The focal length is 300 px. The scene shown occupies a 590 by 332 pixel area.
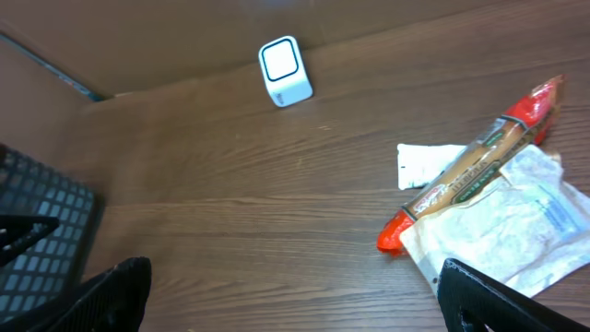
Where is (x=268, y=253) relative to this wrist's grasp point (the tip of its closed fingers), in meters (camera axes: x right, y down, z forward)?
(-0.043, 0.127, 0.453)

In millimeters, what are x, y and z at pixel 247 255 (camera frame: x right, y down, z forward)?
(-84, 172, 562)

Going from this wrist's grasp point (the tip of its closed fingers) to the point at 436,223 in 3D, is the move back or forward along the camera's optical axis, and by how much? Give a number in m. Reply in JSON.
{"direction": "forward", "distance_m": 0.305}

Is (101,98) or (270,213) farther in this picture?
(101,98)

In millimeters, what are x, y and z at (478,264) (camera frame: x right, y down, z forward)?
(234, 125, 372)

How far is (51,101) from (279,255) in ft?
3.142

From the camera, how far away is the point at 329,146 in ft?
1.949

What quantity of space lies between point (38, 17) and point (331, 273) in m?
0.932

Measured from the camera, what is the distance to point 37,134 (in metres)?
0.933

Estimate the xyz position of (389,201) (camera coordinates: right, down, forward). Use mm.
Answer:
(164, 62, 504)

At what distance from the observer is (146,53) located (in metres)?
0.822

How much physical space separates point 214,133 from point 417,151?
46.7 cm

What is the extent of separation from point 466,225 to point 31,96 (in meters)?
1.208

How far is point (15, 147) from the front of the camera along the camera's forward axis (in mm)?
882

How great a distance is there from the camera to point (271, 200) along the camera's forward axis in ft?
1.943

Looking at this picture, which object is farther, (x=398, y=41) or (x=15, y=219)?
(x=398, y=41)

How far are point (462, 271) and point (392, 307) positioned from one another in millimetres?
412

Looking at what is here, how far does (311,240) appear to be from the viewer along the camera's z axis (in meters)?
0.528

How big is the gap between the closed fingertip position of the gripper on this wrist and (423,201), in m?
0.359

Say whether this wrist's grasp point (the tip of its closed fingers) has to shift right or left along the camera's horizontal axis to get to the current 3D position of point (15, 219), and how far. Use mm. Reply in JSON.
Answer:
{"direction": "left", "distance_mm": 371}

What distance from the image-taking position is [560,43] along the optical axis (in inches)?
19.90

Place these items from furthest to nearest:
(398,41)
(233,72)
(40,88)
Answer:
1. (40,88)
2. (233,72)
3. (398,41)

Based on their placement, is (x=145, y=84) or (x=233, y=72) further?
(x=145, y=84)

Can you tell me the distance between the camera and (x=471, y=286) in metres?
0.077

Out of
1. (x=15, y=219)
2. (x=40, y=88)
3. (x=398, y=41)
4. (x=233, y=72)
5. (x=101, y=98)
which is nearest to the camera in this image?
(x=15, y=219)

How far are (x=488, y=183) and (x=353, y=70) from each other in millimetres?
366

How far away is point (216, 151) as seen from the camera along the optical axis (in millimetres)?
704
